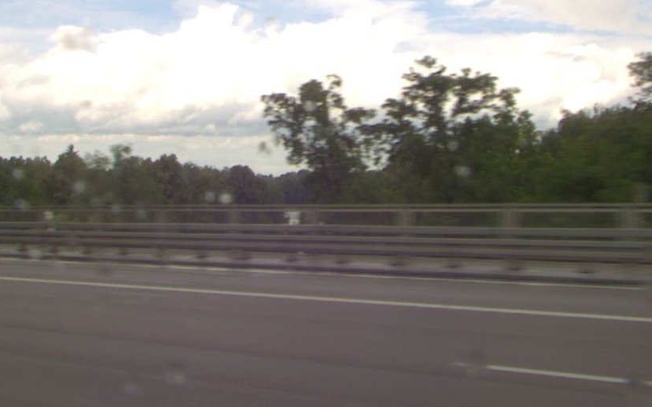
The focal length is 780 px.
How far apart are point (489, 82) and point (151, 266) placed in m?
32.0

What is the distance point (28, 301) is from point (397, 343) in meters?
6.10

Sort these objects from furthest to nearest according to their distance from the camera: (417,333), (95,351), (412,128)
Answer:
(412,128)
(417,333)
(95,351)

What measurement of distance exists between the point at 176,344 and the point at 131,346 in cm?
49

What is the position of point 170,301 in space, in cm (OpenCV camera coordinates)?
(-239, 144, 1173)

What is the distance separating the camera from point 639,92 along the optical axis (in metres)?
57.5

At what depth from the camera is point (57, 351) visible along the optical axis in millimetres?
7650

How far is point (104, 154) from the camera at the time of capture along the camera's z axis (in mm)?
38640

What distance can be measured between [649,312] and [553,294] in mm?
2296

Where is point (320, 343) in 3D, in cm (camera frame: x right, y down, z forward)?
(-8, 144, 833)

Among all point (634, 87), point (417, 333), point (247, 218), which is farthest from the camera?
point (634, 87)

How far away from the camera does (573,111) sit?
5222 centimetres

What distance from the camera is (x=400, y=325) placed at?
9621mm

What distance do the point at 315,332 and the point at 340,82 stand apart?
3827cm

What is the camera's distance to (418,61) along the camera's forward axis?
46727 millimetres

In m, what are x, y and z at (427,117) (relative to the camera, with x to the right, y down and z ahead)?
(6.18, -5.09, 48.66)

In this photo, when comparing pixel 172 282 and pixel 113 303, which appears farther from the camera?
pixel 172 282

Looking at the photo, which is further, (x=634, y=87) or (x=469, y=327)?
(x=634, y=87)

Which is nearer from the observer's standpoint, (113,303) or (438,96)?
(113,303)

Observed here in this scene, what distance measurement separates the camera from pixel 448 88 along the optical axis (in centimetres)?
4494

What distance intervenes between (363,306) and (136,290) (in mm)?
4221

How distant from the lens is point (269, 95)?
44.1m

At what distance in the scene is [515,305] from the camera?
11730 mm
